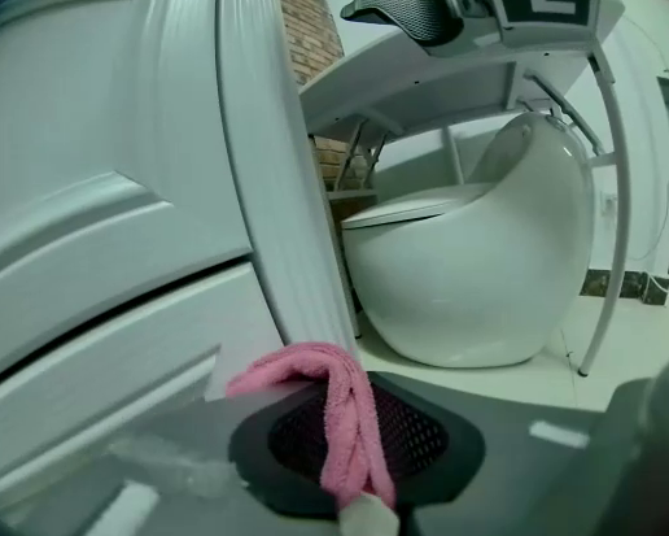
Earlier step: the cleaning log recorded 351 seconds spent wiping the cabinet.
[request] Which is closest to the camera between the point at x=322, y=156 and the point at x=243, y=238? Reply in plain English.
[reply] The point at x=243, y=238 is in front.
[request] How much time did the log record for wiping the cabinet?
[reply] 351 seconds
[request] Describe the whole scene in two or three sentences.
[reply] A wide-angle view of a bathroom shows a white, rounded toilet standing on a pale tiled floor, with a white table-like frame over it. White panelled cabinetry fills the left side, and part of a brick-patterned wall shows behind it. In the foreground, a pink cloth is draped over a dark mesh part of the gripper.
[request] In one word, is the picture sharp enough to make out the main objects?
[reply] Yes
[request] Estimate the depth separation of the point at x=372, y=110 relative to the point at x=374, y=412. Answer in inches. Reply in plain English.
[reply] 14.6 inches behind.
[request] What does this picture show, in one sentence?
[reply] It shows a gripper with a pink cloth in a bathroom, near white cabinetry and a rounded white toilet.
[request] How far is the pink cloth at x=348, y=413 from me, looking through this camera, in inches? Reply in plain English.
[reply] Maybe 3.2 inches.
